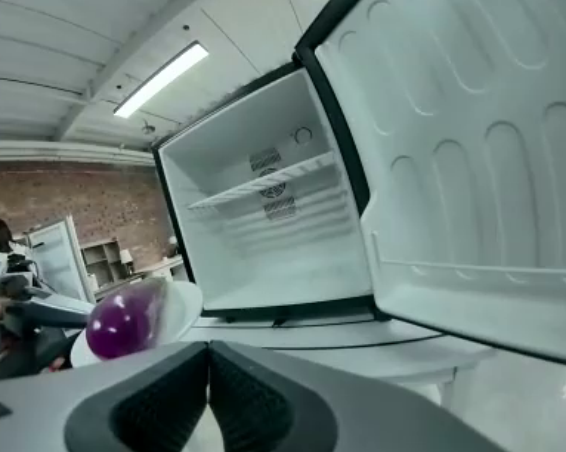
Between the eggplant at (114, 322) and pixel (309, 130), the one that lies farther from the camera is pixel (309, 130).
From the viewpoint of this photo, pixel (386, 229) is thirty centimetres away.
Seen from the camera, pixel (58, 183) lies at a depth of one hundred eighty-five centimetres.
